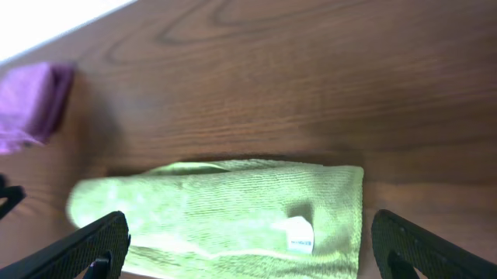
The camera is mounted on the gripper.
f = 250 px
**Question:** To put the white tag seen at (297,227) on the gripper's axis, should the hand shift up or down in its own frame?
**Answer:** Down

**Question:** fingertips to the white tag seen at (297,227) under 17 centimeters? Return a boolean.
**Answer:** True

